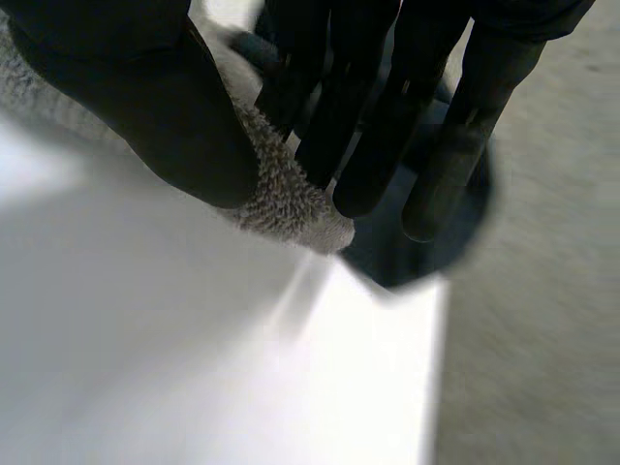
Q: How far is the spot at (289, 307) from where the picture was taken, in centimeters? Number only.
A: 19.0
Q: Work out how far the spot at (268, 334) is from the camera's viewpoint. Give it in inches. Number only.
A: 6.8
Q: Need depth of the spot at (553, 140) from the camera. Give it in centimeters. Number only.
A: 57.1
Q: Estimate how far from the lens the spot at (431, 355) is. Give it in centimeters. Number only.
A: 25.9
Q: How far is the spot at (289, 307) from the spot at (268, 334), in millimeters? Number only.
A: 20
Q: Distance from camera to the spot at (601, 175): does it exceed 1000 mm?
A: no
